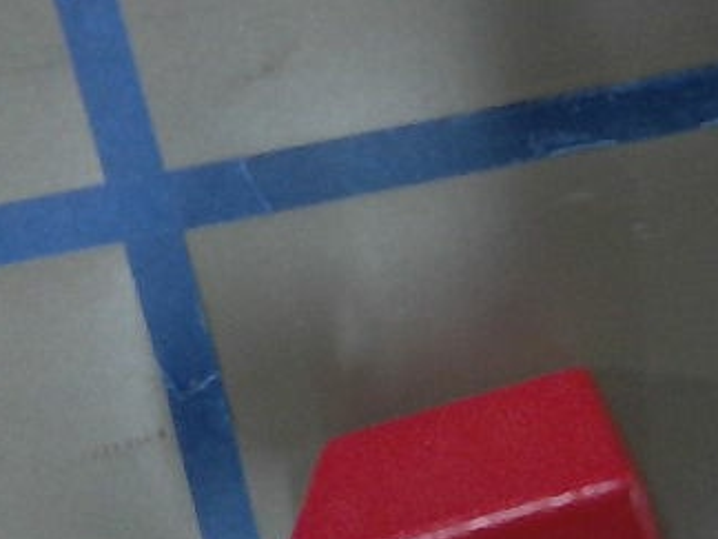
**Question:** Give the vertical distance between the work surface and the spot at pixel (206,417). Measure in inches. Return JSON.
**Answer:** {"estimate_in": 0.0}

